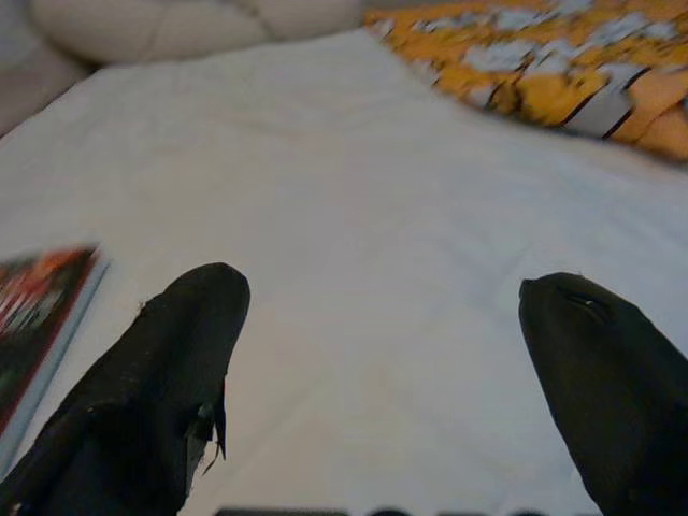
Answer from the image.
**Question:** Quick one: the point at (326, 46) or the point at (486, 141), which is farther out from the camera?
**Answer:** The point at (326, 46)

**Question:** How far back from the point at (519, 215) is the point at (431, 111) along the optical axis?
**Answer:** 0.214 m

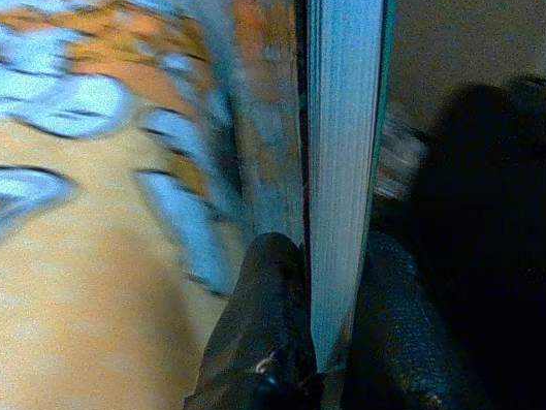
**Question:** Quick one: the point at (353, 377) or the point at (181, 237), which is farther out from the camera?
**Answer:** The point at (181, 237)

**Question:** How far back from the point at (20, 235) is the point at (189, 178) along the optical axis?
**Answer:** 0.129 m

